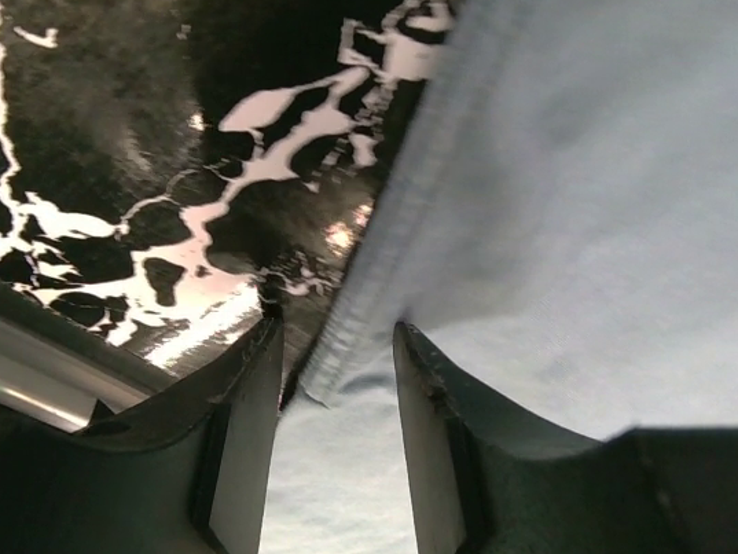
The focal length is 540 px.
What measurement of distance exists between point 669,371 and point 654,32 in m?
0.118

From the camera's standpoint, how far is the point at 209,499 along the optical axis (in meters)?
0.070

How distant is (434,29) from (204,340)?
0.338ft

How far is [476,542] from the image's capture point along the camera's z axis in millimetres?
65

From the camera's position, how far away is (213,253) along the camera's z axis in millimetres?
130

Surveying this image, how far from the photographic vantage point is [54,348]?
0.532 ft

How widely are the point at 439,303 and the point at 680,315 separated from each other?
72 millimetres

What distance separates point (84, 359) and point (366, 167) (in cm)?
11.4

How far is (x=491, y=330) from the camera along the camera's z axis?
6.12 inches

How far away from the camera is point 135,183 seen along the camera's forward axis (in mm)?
114

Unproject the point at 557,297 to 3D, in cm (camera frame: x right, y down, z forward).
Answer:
(5.1, 0.6, 14.8)

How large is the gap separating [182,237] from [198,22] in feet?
0.166

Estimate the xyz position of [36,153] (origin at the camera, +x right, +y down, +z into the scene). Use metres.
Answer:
(-0.069, -0.026, 0.107)

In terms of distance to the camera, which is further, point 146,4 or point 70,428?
point 70,428

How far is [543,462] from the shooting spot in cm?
4.3

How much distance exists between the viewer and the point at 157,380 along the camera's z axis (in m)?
0.172

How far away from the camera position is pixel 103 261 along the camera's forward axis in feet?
0.423

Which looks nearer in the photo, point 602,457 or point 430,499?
point 602,457

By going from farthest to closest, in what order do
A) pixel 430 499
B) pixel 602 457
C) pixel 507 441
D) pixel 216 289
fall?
1. pixel 216 289
2. pixel 430 499
3. pixel 507 441
4. pixel 602 457

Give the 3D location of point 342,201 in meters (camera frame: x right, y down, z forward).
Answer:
(-0.006, -0.017, 0.122)

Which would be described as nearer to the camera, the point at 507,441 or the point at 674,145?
the point at 507,441

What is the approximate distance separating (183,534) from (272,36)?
8.1cm

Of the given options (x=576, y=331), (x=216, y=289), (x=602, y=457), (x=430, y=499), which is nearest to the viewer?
(x=602, y=457)
